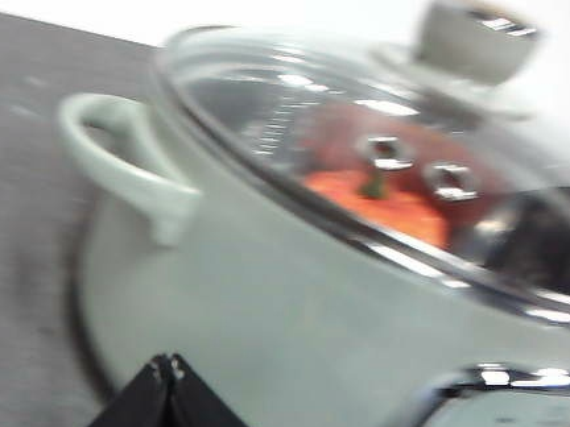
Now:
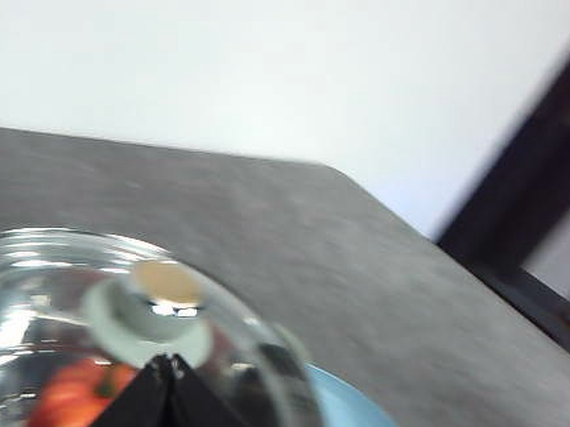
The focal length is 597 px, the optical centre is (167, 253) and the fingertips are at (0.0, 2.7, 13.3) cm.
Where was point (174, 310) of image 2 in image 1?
[508, 28]
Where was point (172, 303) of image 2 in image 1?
[505, 21]
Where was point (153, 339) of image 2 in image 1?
[474, 75]
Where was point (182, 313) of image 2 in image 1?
[518, 33]
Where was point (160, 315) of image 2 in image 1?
[492, 31]
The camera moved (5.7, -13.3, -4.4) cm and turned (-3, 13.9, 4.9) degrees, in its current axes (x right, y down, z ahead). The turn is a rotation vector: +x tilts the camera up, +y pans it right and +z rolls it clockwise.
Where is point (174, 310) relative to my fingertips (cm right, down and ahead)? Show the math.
Match in image 1: (508, 28)
Lens distortion: small
Without the rotation = (508, 28) rotated by (3, -13.9, -4.9) degrees = (322, -5)
Shift in y = -5 - 310 = -315 px
Pixels from centre = -5 - 253 = -258 px
Depth = (focal length × move down - pixels from centre × move ahead) / shift = (597 × (-13.3) - (-258) × (-4.4)) / (-315) = (-7940.1 - 1135.2) / (-315) = -9075.3 / (-315) = 28.8 cm
Right of the camera = (x - centre x) × depth / focal length = (174 - 167) × 28.8 / 597 = 0.3 cm
Down from the camera = (y - centre y) × depth / focal length = (310 - 253) × 28.8 / 597 = 2.7 cm
From the fingertips = (right, down, depth) - fingertips = (0.3, 2.7, 28.8) - (0.0, 2.7, 13.3) = (0.3, 0.0, 15.5) cm
Between the fingers? no
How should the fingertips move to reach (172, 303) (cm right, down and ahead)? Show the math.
Match in image 1: (505, 21)
Lens distortion: small
Without the rotation = (505, 21) rotated by (3, -13.9, -4.9) degrees = (319, -12)
Shift in y = -12 - 303 = -315 px
Pixels from centre = -12 - 253 = -265 px
Depth = (focal length × move down - pixels from centre × move ahead) / shift = (597 × (-13.3) - (-265) × (-4.4)) / (-315) = (-7940.1 - 1166) / (-315) = -9106.1 / (-315) = 28.9 cm
Right of the camera = (x - centre x) × depth / focal length = (172 - 167) × 28.9 / 597 = 0.2 cm
Down from the camera = (y - centre y) × depth / focal length = (303 - 253) × 28.9 / 597 = 2.4 cm
From the fingertips = (right, down, depth) - fingertips = (0.2, 2.4, 28.9) - (0.0, 2.7, 13.3) = (0.2, -0.3, 15.6) cm
Between the fingers? no
